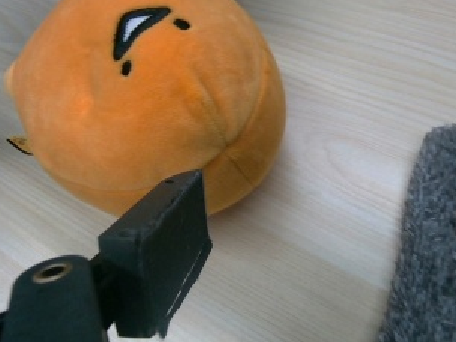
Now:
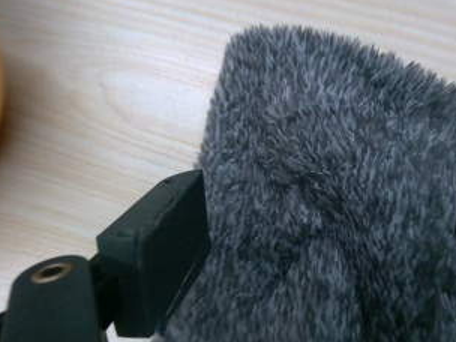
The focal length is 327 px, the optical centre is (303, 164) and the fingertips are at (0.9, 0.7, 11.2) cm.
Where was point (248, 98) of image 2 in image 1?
[446, 174]
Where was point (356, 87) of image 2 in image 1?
out of view
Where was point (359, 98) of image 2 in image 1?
out of view
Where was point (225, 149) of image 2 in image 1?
[426, 209]
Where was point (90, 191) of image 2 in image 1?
[318, 223]
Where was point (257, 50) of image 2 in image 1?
out of view
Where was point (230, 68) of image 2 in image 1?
[432, 151]
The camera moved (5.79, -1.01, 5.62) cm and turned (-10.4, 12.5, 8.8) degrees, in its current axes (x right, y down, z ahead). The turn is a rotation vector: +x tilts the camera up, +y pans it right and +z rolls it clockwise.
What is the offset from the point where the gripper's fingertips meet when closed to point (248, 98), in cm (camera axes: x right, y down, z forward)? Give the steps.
In image 1: (446, 174)
Lens distortion: small
Without the rotation = (446, 174) rotated by (10.4, -12.5, -8.8) degrees = (364, 100)
Shift in x = 364 - 248 = 116 px
Pixels from centre = 364 - 303 = 61 px
Depth = (focal length · move right - pixels from centre · move ahead) / shift = (327 · 5.79 - 61 · 5.62) / 116 = (1893.33 - 342.82) / 116 = 1550.51 / 116 = 13.4 cm
Right of the camera = (x - centre x) · depth / focal length = (248 - 303) · 13.4 / 327 = -2.3 cm
Down from the camera = (y - centre y) · depth / focal length = (98 - 164) · 13.4 / 327 = -2.7 cm
Offset = (right, down, depth) - fingertips = (-2.3, -2.7, 13.4) - (0.9, 0.7, 11.2) = (-3.2, -3.4, 2.2) cm
Would closing now pinch that exact spot? no
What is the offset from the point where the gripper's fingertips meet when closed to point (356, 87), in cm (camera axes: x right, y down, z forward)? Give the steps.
In image 1: out of view, so can't triangulate
Depth by eye ≈ 15.0 cm
Right of the camera = (x - centre x) · depth / focal length = (356 - 303) · 15.0 / 327 = 2.4 cm
Down from the camera = (y - centre y) · depth / focal length = (87 - 164) · 15.0 / 327 = -3.5 cm
Offset = (right, down, depth) - fingertips = (2.4, -3.5, 15.0) - (0.9, 0.7, 11.2) = (1.5, -4.2, 3.8) cm
Would closing now pinch that exact spot? no
